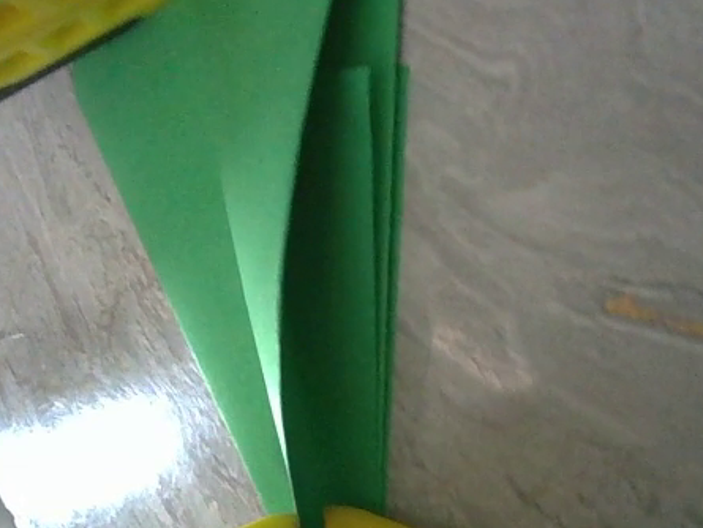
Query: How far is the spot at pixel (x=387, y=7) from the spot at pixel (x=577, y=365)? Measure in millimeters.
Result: I get 48 mm.
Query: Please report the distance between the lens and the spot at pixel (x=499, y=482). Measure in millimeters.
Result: It's 75 mm away.
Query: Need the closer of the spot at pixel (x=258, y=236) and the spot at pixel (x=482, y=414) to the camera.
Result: The nearer one is the spot at pixel (x=482, y=414).
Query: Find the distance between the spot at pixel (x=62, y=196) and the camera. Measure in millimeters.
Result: Maybe 158 mm.
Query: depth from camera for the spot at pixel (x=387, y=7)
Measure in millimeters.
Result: Maybe 78 mm.
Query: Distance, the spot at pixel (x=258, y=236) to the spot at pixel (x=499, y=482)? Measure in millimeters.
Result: ~51 mm
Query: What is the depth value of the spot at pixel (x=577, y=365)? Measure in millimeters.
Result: Roughly 67 mm from the viewpoint.
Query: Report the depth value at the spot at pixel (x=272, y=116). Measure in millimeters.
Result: The spot at pixel (x=272, y=116) sits about 91 mm away.
